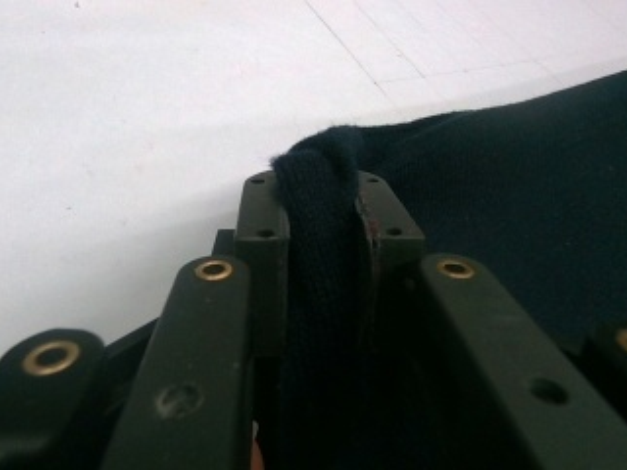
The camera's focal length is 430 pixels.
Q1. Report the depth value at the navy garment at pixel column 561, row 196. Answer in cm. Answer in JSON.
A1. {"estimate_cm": 17.2}

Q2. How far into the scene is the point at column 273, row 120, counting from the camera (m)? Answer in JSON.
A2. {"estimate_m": 0.160}

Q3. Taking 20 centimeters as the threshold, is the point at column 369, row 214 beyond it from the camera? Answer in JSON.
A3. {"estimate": false}

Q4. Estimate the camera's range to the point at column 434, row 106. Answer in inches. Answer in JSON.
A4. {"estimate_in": 7.7}

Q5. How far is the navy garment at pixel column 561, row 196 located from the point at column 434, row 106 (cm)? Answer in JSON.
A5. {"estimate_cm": 6.5}

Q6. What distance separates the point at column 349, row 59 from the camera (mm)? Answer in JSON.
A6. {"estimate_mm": 200}

